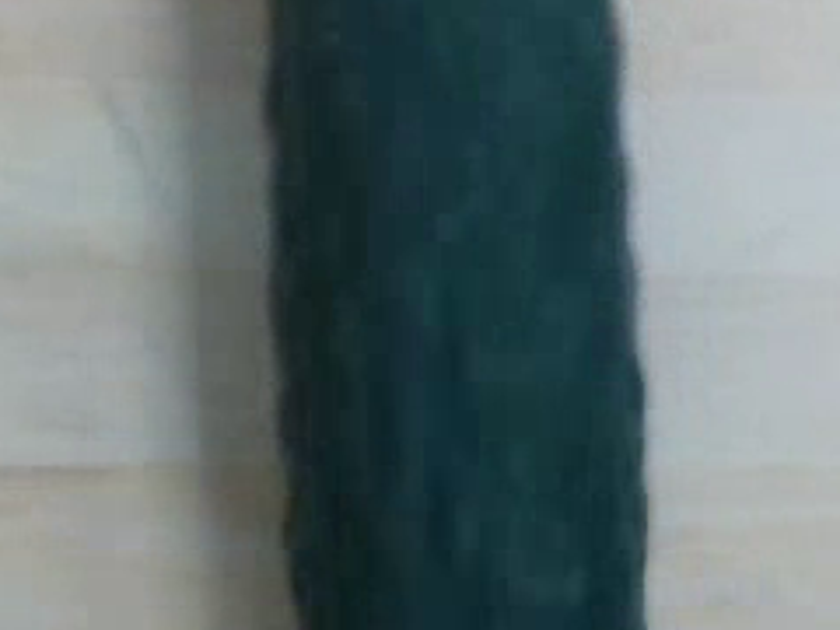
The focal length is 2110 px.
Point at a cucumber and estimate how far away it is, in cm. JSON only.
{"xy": [453, 278], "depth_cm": 21.8}
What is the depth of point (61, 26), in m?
0.257
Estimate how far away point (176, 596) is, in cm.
24.2
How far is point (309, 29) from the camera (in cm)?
23.0
